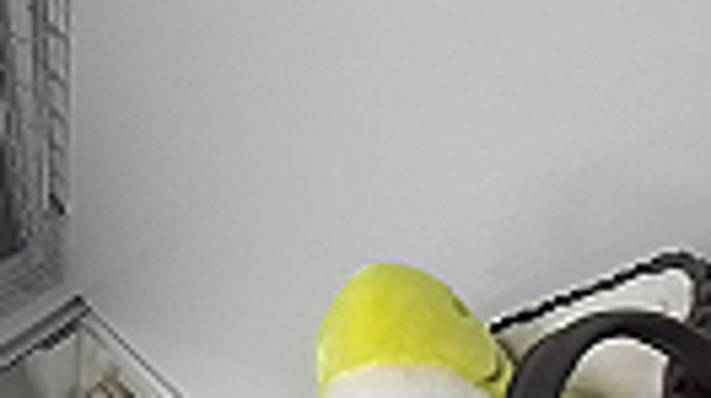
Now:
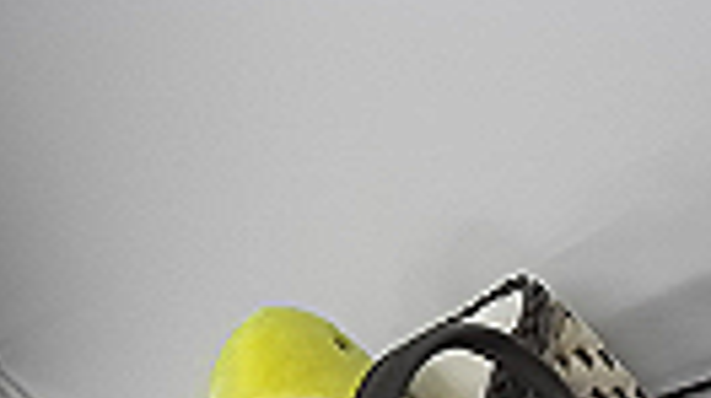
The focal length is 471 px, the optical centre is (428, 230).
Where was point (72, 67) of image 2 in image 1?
[172, 15]
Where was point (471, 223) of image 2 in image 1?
[587, 158]
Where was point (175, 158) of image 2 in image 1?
[273, 104]
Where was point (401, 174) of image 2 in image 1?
[514, 110]
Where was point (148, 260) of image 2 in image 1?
[239, 207]
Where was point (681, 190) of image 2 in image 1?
out of view
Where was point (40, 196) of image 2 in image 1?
[135, 147]
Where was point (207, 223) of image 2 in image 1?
[302, 168]
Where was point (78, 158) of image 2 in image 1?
[174, 108]
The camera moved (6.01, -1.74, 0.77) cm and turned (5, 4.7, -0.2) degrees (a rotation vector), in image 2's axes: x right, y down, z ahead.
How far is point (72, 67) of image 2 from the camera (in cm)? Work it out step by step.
Match in image 1: (172, 15)
Lens distortion: small
With the camera's turn undone = (172, 15) rotated by (-5, -4.7, 0.2) degrees = (131, 53)
Parallax in x = 131 − 72 = 59 px
Pixels from centre = 131 − 428 = -297 px
Depth = (focal length × move right − pixels from centre × move ahead) ÷ parallax = (471 × 6.01 − (-297) × 0.77) ÷ 59 = (2830.71 − (-228.69)) ÷ 59 = 3059.4 ÷ 59 = 51.9 cm
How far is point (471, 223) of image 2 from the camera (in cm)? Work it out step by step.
Match in image 1: (587, 158)
Lens distortion: small
With the camera's turn undone = (587, 158) rotated by (-5, -4.7, 0.2) degrees = (544, 201)
Parallax in x = 544 − 471 = 73 px
Pixels from centre = 544 − 428 = 116 px
Depth = (focal length × move right − pixels from centre × move ahead) ÷ parallax = (471 × 6.01 − 116 × 0.77) ÷ 73 = (2830.71 − 89.32) ÷ 73 = 2741.39 ÷ 73 = 37.6 cm
